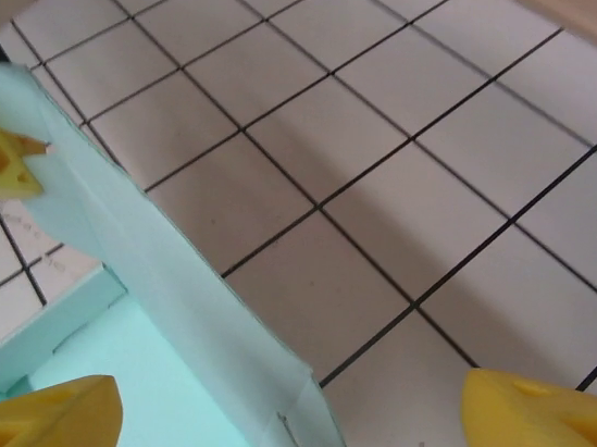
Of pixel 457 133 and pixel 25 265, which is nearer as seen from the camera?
pixel 25 265

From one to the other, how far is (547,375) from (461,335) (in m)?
0.054

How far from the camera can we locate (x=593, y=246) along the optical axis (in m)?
0.307

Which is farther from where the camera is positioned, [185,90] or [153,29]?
[153,29]

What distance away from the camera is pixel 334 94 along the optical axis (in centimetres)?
38.3

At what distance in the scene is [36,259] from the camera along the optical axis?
31.2 cm

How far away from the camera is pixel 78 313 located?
0.279 metres

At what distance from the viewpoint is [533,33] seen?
1.352 feet

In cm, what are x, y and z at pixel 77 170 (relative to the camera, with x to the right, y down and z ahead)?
(-9.0, -2.2, 17.2)

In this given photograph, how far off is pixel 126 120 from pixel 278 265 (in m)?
0.197

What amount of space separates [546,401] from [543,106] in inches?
14.21

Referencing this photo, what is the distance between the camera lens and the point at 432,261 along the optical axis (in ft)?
1.000

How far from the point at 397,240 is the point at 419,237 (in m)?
0.016

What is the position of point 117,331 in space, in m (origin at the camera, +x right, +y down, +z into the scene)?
(-0.123, 0.073, 0.284)

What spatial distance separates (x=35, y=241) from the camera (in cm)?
31.8

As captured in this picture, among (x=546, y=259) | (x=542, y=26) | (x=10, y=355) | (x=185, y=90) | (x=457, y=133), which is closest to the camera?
(x=10, y=355)

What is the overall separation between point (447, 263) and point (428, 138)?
0.110m

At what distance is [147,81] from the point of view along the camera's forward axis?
0.398 metres

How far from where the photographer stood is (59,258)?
1.022ft

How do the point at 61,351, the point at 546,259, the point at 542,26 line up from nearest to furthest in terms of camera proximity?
1. the point at 61,351
2. the point at 546,259
3. the point at 542,26

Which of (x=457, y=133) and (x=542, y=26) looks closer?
(x=457, y=133)

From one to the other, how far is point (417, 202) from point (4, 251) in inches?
12.42

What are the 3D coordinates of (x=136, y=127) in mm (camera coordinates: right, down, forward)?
(-142, -83, 371)
